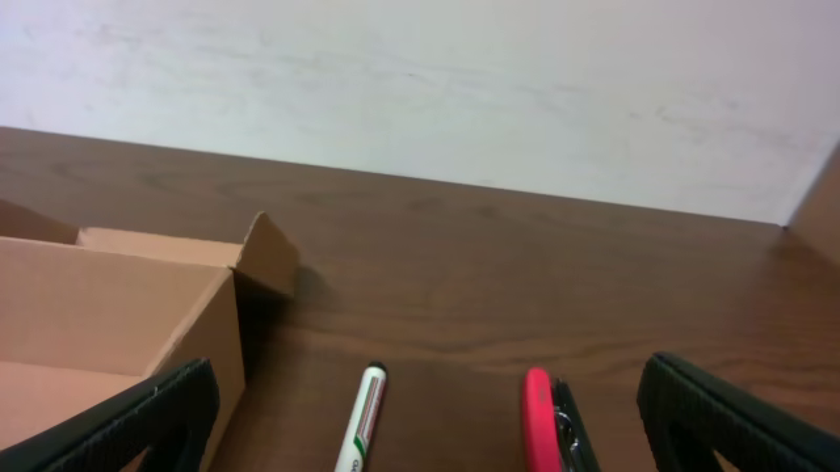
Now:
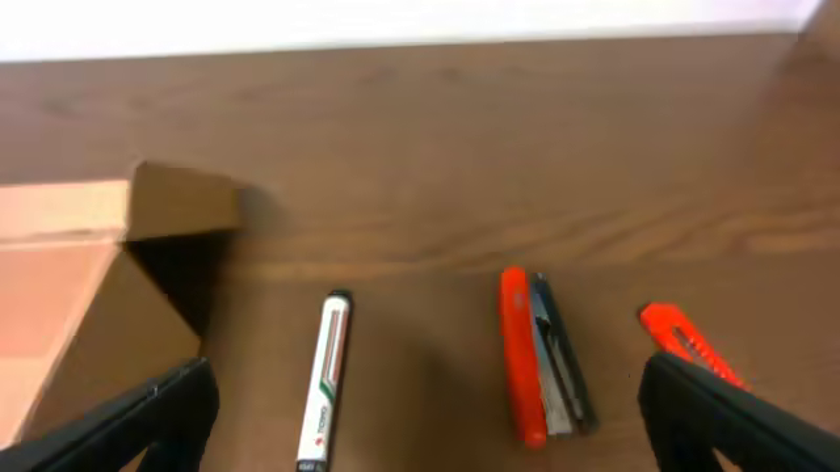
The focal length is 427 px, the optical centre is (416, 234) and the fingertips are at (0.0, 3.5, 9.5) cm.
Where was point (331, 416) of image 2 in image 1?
[361, 470]
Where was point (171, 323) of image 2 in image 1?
[237, 356]
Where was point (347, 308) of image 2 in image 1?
[384, 379]
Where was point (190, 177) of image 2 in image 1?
[278, 241]
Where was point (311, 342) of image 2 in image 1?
[348, 403]
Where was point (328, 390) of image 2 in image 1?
[361, 446]
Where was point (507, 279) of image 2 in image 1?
[531, 377]
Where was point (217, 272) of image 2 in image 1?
[271, 331]
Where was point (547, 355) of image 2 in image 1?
[567, 451]
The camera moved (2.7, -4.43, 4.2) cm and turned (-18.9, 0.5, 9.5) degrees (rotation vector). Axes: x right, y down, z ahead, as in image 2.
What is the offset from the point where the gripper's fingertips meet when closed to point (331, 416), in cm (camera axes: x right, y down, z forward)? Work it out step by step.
In image 1: (361, 470)
Lens distortion: small
Corrected for the turn = (361, 470) rotated by (18.9, -0.5, -9.5) degrees = (388, 315)
Parallax in y = 315 - 416 = -101 px
Pixels from centre = 315 - 234 = 81 px
Depth = (focal length · move down - pixels from centre · move ahead) / parallax = (427 · (-4.43) - 81 · 4.2) / (-101) = (-1891.61 - 340.2) / (-101) = -2231.81 / (-101) = 22.1 cm
Right of the camera = (x - centre x) · depth / focal length = (331 - 416) · 22.1 / 427 = -4.4 cm
Down from the camera = (y - centre y) · depth / focal length = (416 - 234) · 22.1 / 427 = 9.4 cm
Offset = (right, down, depth) - fingertips = (-4.4, 9.4, 22.1) - (0.0, 3.5, 9.5) = (-4.4, 5.9, 12.6) cm
If I closed now, would that point be between the fingertips? no
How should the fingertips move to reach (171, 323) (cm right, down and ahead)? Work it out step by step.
In image 1: (237, 356)
Lens distortion: small
Corrected for the turn = (237, 356) rotated by (18.9, -0.5, -9.5) degrees = (251, 239)
Parallax in y = 239 - 323 = -84 px
Pixels from centre = 239 - 234 = 5 px
Depth = (focal length · move down - pixels from centre · move ahead) / parallax = (427 · (-4.43) - 5 · 4.2) / (-84) = (-1891.61 - 21) / (-84) = -1912.61 / (-84) = 22.8 cm
Right of the camera = (x - centre x) · depth / focal length = (171 - 416) · 22.8 / 427 = -13.1 cm
Down from the camera = (y - centre y) · depth / focal length = (323 - 234) · 22.8 / 427 = 4.8 cm
Offset = (right, down, depth) - fingertips = (-13.1, 4.8, 22.8) - (0.0, 3.5, 9.5) = (-13.1, 1.3, 13.3) cm
If I closed now, would that point be between the fingertips? no
